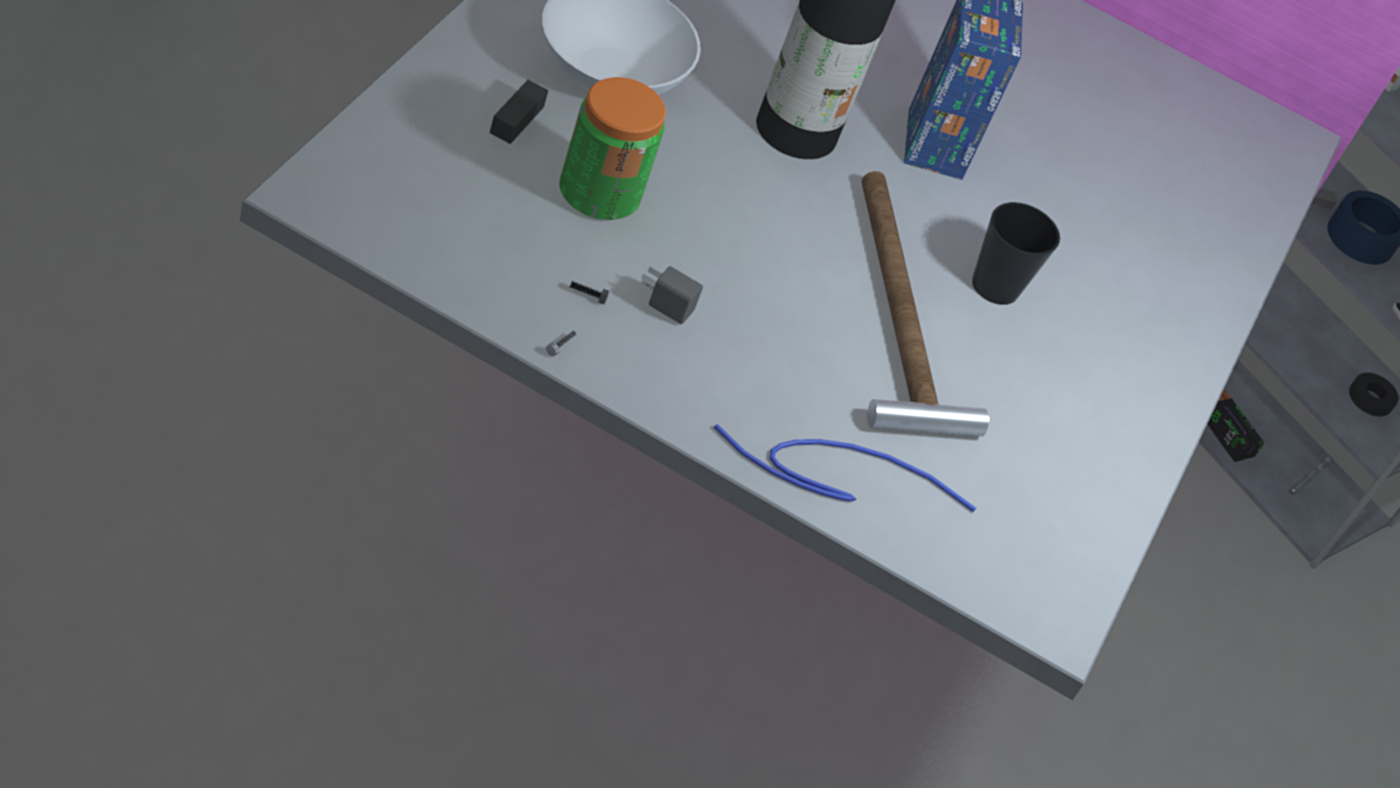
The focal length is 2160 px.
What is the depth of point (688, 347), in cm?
200.1
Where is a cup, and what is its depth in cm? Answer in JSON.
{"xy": [1013, 251], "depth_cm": 208.1}
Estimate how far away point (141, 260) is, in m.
3.081
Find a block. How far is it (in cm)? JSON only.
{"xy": [518, 111], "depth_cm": 211.7}
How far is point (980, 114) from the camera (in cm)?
219.1
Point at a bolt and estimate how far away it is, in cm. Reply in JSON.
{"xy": [554, 347], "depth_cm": 194.3}
